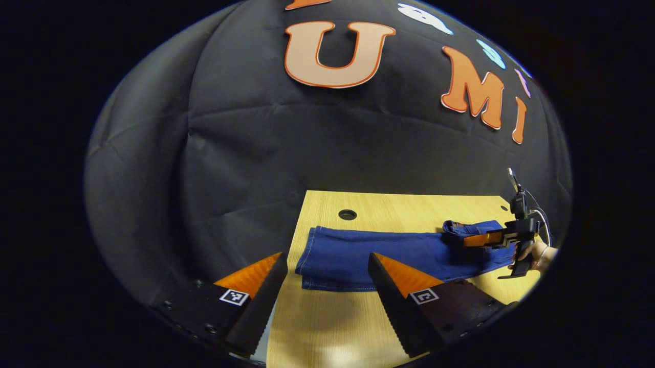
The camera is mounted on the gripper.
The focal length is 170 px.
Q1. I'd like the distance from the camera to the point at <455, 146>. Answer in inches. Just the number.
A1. 17.7

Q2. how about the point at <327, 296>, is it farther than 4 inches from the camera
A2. Yes

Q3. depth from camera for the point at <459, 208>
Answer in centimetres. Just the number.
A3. 49.3

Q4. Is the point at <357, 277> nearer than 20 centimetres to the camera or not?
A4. No

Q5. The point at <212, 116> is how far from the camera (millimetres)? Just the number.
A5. 340

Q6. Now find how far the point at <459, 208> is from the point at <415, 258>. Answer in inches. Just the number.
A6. 15.6

